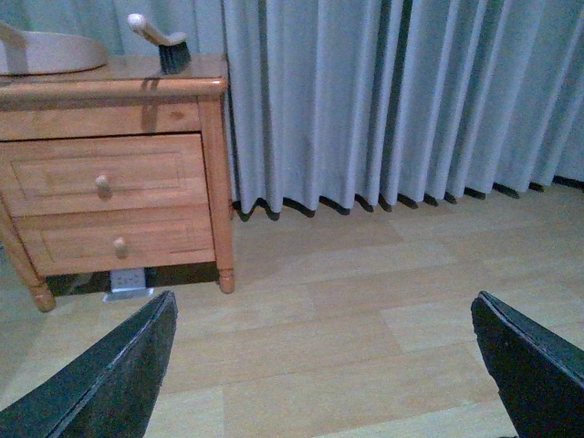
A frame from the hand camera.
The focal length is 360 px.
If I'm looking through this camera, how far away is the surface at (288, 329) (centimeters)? Roughly 84.9 cm
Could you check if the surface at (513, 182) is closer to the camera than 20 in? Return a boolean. False
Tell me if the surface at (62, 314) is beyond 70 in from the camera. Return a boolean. False
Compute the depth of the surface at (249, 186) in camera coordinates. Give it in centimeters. Roughly 101.9 cm
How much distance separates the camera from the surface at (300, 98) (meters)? Roughly 0.954 m
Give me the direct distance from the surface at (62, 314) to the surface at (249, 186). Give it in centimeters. Roughly 55.3 cm
